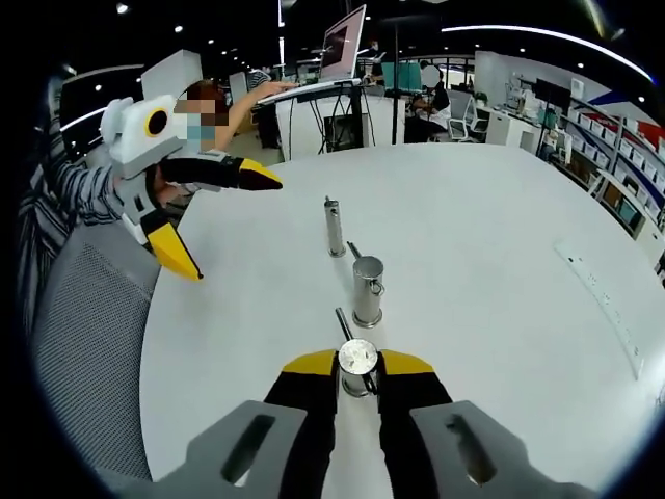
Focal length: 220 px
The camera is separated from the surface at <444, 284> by 20.4 centimetres.
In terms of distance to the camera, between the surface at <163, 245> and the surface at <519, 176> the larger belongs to the surface at <519, 176>.
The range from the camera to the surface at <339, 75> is 46.5 centimetres.
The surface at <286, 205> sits 32.6 centimetres from the camera.
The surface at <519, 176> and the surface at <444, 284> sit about 46.8 centimetres from each other.
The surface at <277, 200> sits 34.1 centimetres from the camera.
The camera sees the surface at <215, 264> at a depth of 24.2 centimetres.
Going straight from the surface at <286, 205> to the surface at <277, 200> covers 2.8 centimetres.
